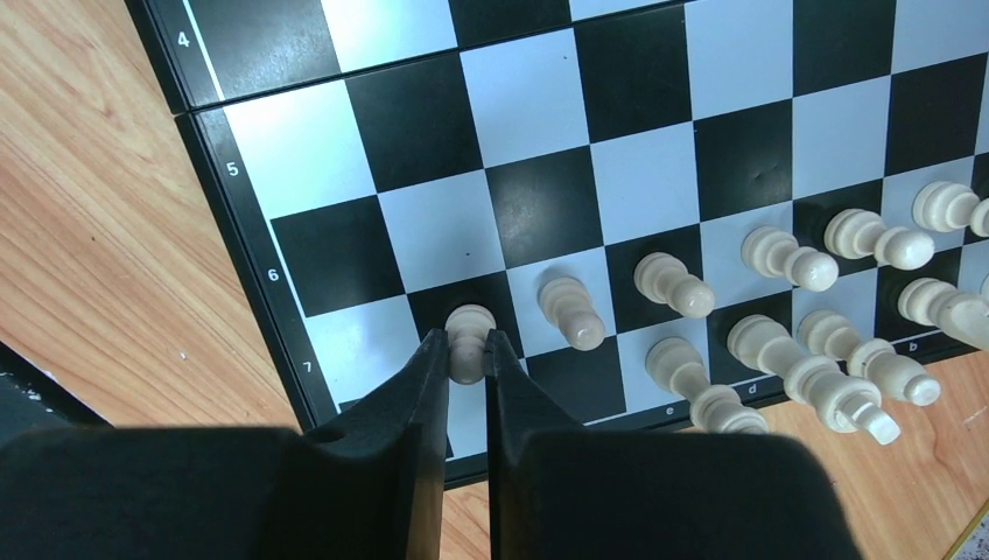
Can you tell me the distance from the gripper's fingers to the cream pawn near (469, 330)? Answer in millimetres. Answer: My estimate: 5 mm.
